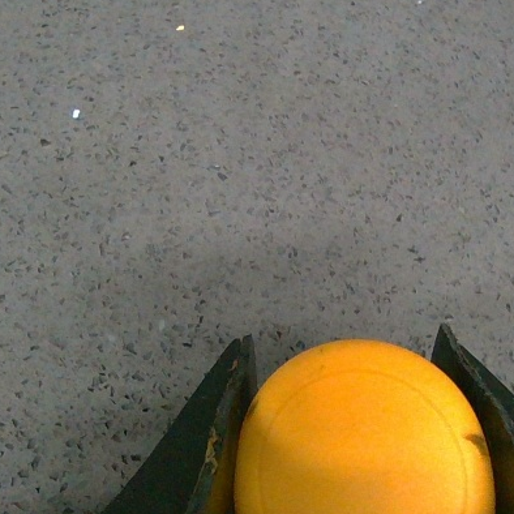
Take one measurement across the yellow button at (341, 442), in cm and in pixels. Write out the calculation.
Real size ~ 3.5 cm
Opposite edges: (240, 442), (484, 442)
Apparent size = 484 - 240 = 244 px
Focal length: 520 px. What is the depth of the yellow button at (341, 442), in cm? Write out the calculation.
Distance = focal length * real size / apparent size = 520 * 3.5 / 244 = 7.5 cm
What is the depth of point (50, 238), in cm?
16.7
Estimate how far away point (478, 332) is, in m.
0.18
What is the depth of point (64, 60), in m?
0.20
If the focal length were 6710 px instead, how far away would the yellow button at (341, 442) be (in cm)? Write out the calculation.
Distance = focal length * real size / apparent size = 6710 * 3.5 / 244 = 96.2 cm
